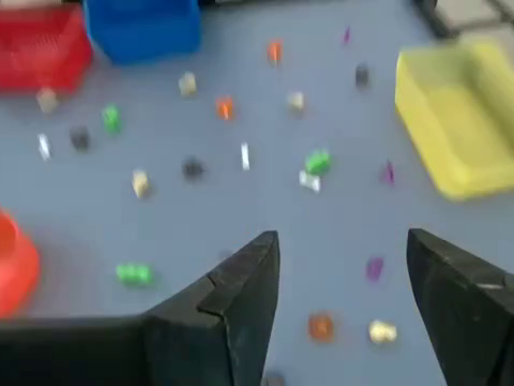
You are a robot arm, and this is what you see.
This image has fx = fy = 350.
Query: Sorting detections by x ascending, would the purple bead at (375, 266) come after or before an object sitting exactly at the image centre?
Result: After
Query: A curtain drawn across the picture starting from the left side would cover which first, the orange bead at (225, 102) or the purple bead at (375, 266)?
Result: The orange bead
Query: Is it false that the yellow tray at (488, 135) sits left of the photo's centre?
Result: Yes
